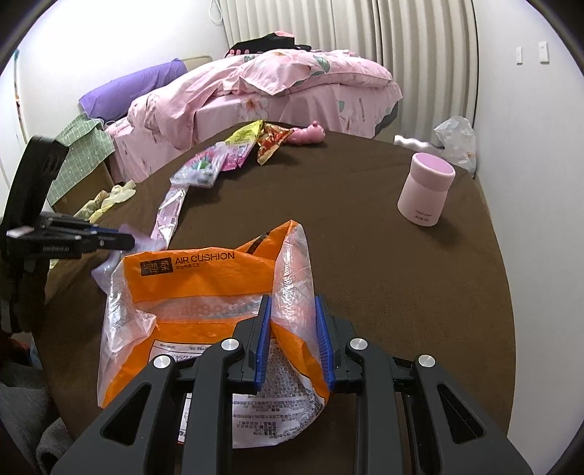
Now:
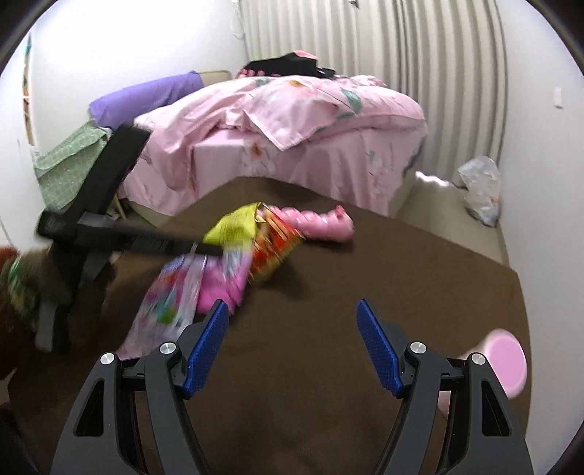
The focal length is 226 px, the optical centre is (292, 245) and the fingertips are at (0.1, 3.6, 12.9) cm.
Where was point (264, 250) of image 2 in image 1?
[265, 140]
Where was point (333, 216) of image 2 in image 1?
[310, 126]
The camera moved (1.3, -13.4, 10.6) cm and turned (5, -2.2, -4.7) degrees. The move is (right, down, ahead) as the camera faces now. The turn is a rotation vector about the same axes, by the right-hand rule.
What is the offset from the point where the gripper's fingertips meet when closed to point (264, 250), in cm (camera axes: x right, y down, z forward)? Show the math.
In image 1: (265, 140)
Lens distortion: too large to triangulate
Depth ≈ 21.5 cm
Right of the camera = (x - centre x) · depth / focal length = (264 - 292) · 21.5 / 226 = -2.7 cm
Down from the camera = (y - centre y) · depth / focal length = (250 - 245) · 21.5 / 226 = 0.5 cm
From the fingertips = (right, down, depth) - fingertips = (-2.7, 0.5, 21.5) - (0.1, 3.6, 12.9) = (-2.8, -3.1, 8.6) cm
Is that point where the fingertips would close? no
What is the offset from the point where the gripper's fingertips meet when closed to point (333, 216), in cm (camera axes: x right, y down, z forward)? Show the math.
In image 1: (310, 126)
Lens distortion: too large to triangulate
Depth ≈ 25.2 cm
Right of the camera = (x - centre x) · depth / focal length = (333 - 292) · 25.2 / 226 = 4.6 cm
Down from the camera = (y - centre y) · depth / focal length = (216 - 245) · 25.2 / 226 = -3.2 cm
From the fingertips = (right, down, depth) - fingertips = (4.6, -3.2, 25.2) - (0.1, 3.6, 12.9) = (4.5, -6.8, 12.3) cm
Is that point where the fingertips would close? no
